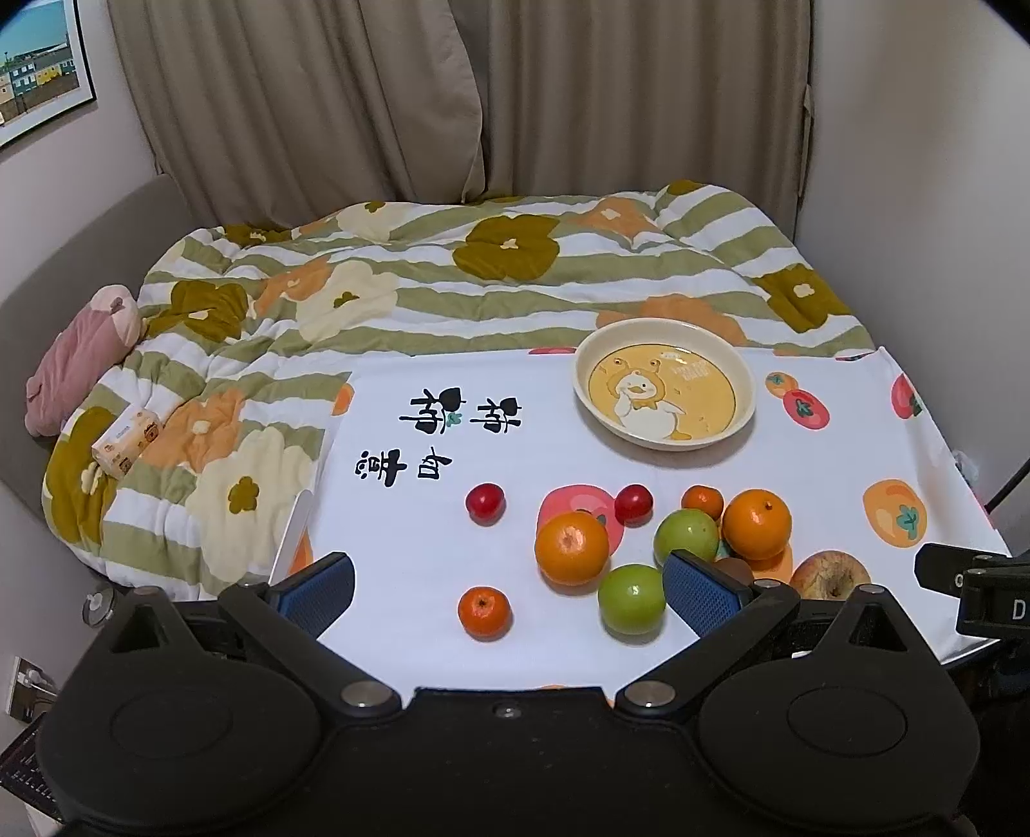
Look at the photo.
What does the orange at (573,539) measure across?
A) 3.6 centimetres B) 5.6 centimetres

B) 5.6 centimetres

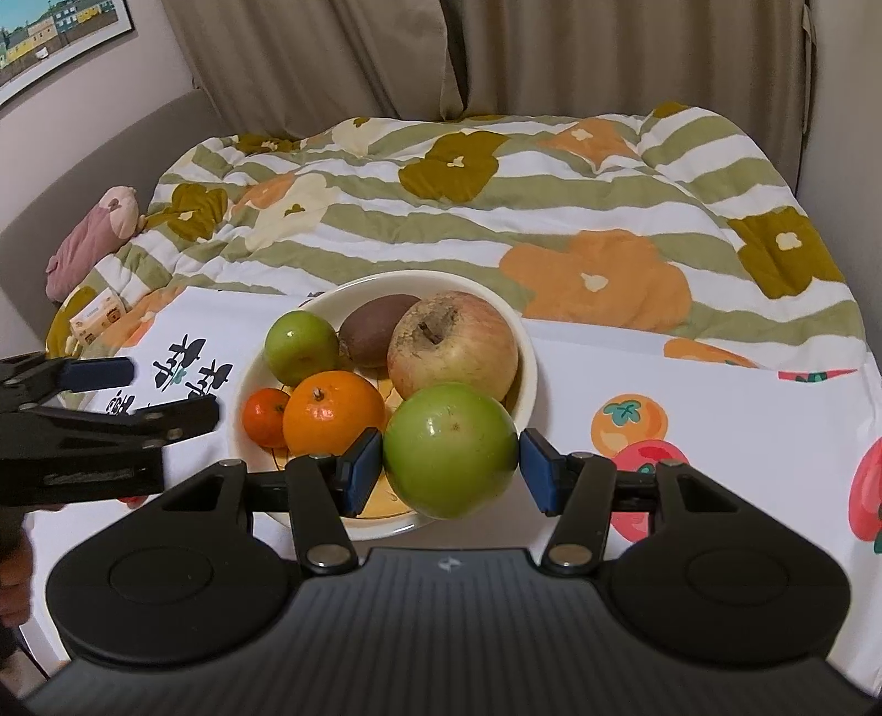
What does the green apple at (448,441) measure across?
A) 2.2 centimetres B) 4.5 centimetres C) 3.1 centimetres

B) 4.5 centimetres

